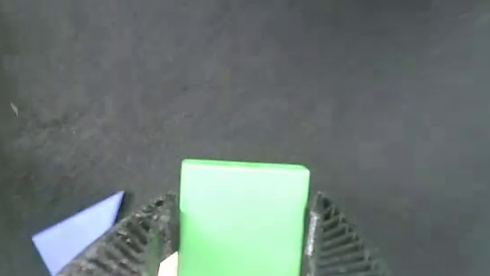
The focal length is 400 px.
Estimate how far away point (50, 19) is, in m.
0.203
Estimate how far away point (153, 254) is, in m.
0.104
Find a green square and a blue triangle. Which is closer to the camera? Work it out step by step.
Green square: at (241, 208), depth ≈ 12.5 cm
Blue triangle: at (61, 241), depth ≈ 19.9 cm
Compare the depths: 12.5 < 19.9
Closer: green square
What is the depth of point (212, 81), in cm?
20.8
